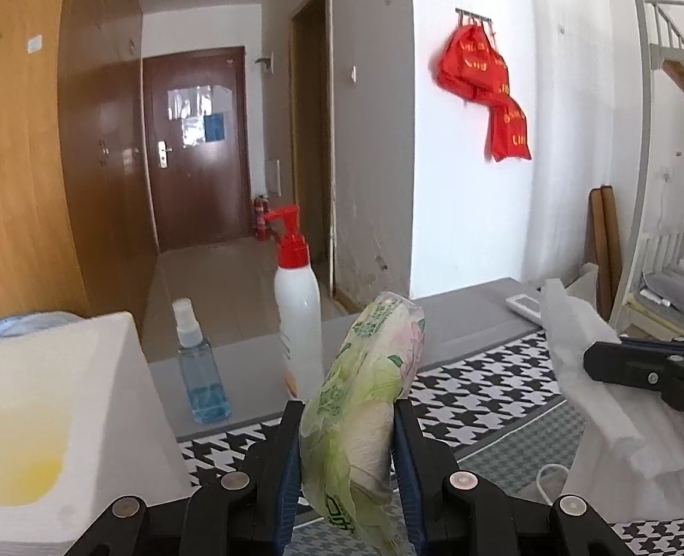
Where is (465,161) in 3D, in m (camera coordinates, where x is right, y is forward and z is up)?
(0.500, 1.404, 0.487)

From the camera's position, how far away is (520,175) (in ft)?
5.080

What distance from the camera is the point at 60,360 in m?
0.188

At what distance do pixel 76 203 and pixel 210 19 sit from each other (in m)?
2.922

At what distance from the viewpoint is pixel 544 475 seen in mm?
249

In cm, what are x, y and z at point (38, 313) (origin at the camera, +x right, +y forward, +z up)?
(-109.8, 99.5, -9.5)

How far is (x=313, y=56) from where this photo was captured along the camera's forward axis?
7.650 feet

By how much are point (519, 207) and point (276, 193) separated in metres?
2.247

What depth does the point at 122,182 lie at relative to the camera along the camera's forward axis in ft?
6.486

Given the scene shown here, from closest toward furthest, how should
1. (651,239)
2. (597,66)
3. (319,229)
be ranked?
(651,239) < (597,66) < (319,229)

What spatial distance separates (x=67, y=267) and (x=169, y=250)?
2.573 m

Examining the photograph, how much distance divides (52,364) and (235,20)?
391.5 cm

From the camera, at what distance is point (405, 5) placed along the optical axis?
112.9 cm

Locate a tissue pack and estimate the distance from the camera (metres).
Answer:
(362,419), 0.098 metres

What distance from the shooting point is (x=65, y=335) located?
0.627 feet

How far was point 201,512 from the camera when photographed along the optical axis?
0.061m

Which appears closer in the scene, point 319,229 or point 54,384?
point 54,384

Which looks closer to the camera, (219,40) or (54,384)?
(54,384)

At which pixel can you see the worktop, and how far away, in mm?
(494, 377), 387 mm
